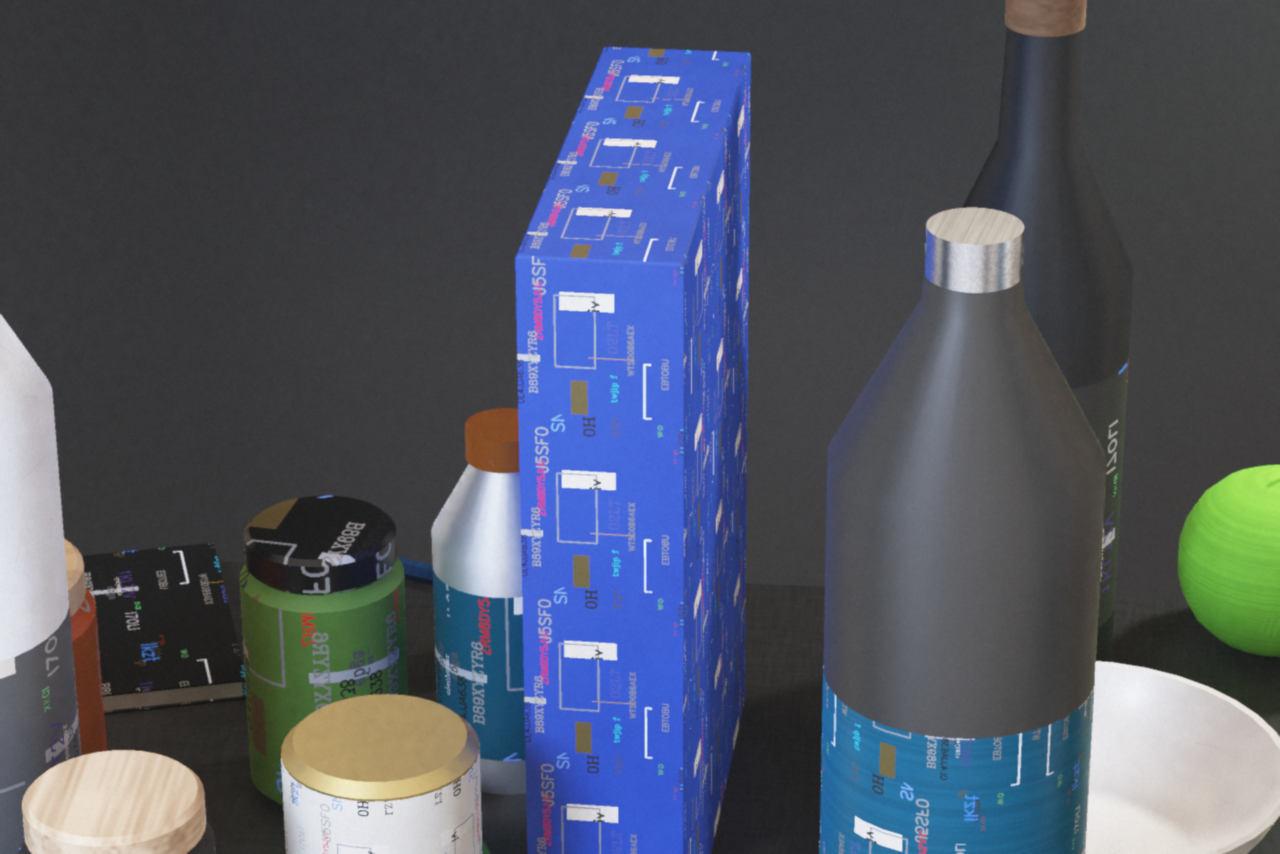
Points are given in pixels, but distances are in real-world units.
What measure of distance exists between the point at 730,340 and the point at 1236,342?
1.854ft

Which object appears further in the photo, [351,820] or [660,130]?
[660,130]

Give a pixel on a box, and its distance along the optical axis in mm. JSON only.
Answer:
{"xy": [636, 458], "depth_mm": 1236}

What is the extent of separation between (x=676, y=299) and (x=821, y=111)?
2.104ft

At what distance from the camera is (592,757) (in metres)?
1.288

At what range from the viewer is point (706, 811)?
1.374 m

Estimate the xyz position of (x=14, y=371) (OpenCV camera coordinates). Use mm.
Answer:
(-202, -18, 1202)

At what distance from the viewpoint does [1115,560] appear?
1.477m

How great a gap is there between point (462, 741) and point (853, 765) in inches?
5.27

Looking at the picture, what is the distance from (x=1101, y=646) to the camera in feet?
4.867

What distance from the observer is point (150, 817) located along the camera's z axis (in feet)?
3.857

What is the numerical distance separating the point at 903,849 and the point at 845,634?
0.241ft

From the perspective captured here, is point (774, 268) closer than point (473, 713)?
No

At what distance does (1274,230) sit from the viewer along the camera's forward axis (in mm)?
1840

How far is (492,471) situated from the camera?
139.7 centimetres

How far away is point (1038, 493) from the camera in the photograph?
3.749 ft

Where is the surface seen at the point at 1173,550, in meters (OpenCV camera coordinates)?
(0.275, 0.064, 1.921)

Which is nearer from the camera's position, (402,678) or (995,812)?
(995,812)
